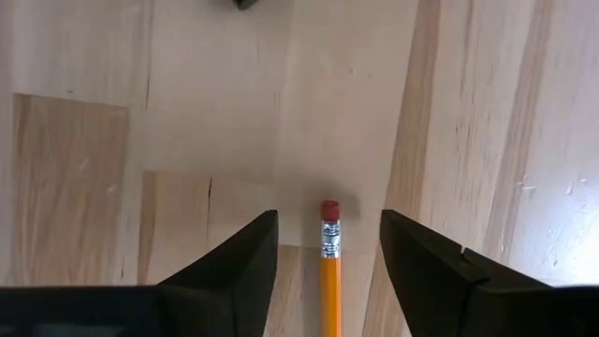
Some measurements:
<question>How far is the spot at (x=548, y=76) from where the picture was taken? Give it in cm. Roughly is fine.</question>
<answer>12 centimetres</answer>
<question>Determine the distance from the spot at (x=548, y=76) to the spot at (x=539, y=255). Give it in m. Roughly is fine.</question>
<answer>0.07 metres</answer>
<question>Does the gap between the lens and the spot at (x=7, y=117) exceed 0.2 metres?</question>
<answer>No</answer>
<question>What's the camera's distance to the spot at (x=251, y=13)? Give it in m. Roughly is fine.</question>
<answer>0.10 metres</answer>
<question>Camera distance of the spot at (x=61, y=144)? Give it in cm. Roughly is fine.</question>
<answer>10 centimetres</answer>
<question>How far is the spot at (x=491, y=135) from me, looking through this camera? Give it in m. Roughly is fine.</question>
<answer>0.12 metres</answer>
